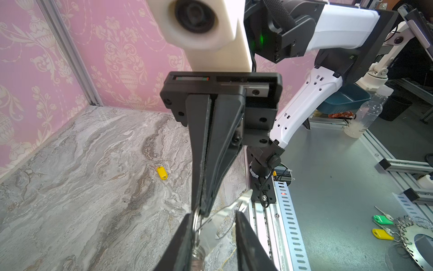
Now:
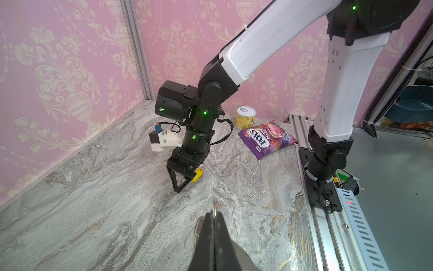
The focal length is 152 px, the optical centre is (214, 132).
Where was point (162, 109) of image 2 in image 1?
moved
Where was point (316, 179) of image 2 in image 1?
[257, 176]
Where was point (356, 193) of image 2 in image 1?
[288, 183]
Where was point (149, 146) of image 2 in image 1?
[95, 163]
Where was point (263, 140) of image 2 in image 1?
hidden
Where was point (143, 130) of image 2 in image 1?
[87, 144]
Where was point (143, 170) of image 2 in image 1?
[88, 193]
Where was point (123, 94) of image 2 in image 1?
[57, 103]
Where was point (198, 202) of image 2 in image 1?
[149, 218]
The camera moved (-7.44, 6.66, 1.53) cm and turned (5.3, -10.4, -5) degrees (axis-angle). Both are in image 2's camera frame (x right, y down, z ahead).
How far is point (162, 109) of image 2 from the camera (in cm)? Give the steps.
Same point in image 1: it moved, so can't triangulate
Estimated depth ~ 30.2 cm
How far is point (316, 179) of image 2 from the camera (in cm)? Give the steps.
Same point in image 1: (257, 176)
Lens distortion: small
Without the rotation = (257, 176) rotated by (-5.3, 10.4, 5) degrees = (286, 201)
Parallax in x = 286 - 316 = -30 px
Pixels from centre = 286 - 214 = 72 px
Depth = (focal length * move right - pixels from centre * move ahead) / parallax = (152 * (-7.44) - 72 * 1.53) / (-30) = (-1130.88 - 110.16) / (-30) = -1241.04 / (-30) = 41.4 cm
